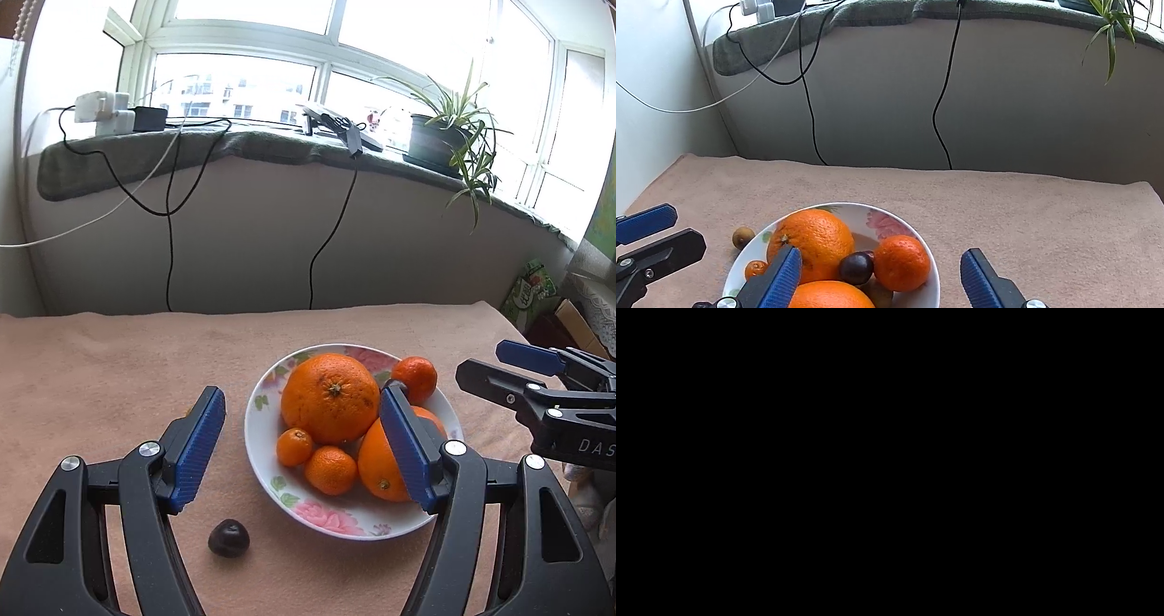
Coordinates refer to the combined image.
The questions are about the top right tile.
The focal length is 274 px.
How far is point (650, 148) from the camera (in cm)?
38.7
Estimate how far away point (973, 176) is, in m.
0.31
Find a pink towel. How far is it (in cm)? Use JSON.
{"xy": [1054, 236], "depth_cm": 22.6}
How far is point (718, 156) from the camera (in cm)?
57.2
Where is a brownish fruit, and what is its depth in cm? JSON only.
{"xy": [881, 294], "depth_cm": 18.5}
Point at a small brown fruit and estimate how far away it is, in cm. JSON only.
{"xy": [743, 236], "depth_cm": 25.8}
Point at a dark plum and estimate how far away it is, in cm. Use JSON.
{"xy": [855, 266], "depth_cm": 18.1}
